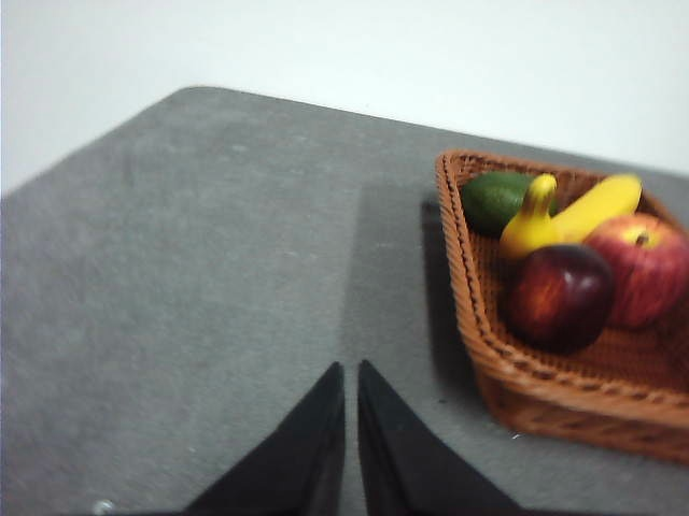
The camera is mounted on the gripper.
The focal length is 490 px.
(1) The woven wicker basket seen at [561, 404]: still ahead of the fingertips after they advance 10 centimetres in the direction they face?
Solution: Nope
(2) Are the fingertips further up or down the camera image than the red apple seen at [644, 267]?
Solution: Down
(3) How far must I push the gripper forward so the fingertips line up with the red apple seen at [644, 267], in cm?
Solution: 18.1 centimetres
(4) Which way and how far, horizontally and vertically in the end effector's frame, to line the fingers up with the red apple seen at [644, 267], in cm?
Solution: 18.1 centimetres to the right; 4.1 centimetres down
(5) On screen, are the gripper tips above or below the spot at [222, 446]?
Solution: Above
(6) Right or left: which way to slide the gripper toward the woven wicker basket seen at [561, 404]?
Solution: Right
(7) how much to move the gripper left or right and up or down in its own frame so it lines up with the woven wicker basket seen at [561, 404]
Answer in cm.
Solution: 9.1 centimetres to the right; 6.6 centimetres down
